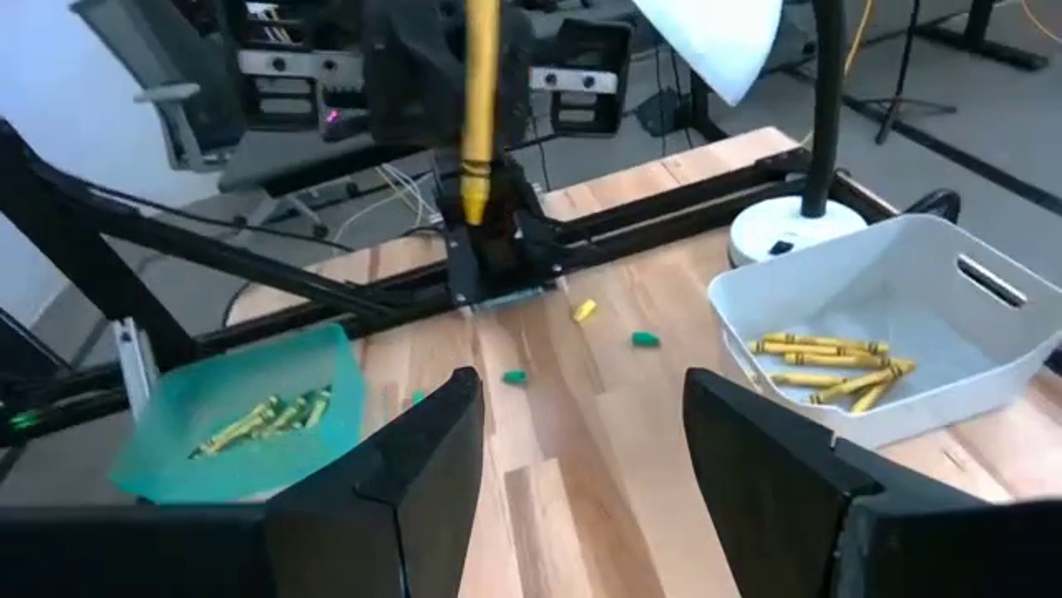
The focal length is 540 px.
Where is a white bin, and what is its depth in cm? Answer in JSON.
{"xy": [908, 284], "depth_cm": 44.1}
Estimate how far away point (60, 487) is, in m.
1.742
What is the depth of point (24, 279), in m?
2.398
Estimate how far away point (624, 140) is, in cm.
260.0
